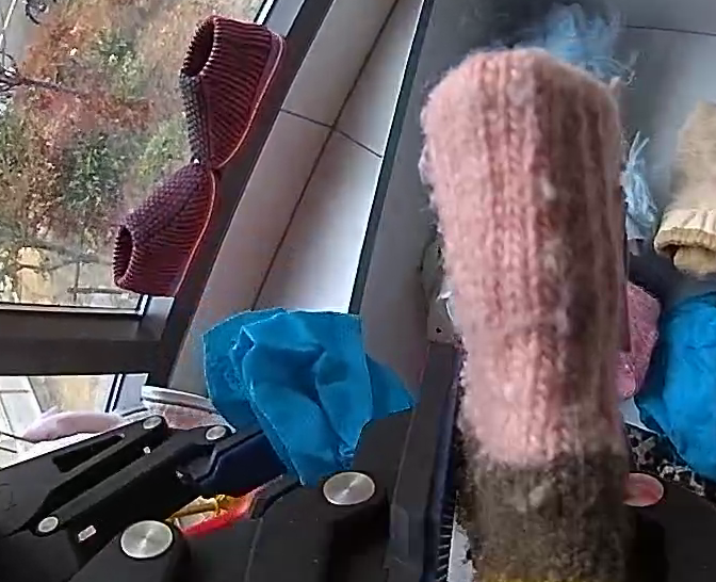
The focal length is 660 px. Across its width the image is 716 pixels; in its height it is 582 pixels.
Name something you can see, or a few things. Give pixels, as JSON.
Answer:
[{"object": "striped sock", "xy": [531, 275]}]

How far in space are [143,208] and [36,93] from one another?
0.851 ft

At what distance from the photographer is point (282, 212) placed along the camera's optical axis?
3.893 ft

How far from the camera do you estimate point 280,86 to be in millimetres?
1019

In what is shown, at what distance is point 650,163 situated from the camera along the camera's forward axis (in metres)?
0.297

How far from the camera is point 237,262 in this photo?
1.178 meters

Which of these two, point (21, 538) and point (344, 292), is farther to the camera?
point (344, 292)

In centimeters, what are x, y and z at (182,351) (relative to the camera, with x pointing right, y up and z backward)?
(-33.0, -11.8, -120.3)

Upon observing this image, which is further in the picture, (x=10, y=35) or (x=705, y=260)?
(x=10, y=35)

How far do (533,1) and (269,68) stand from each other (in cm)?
74.0

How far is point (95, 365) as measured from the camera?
3.601 feet

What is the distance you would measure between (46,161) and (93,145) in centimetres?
9.3

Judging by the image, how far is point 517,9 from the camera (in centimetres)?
30.7

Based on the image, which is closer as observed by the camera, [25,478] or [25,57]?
[25,478]

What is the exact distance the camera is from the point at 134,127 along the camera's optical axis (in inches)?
44.03

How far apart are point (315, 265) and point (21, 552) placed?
1.029 m

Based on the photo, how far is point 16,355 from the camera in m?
0.955

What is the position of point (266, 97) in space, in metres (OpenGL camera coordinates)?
(-0.151, 0.300, -1.009)
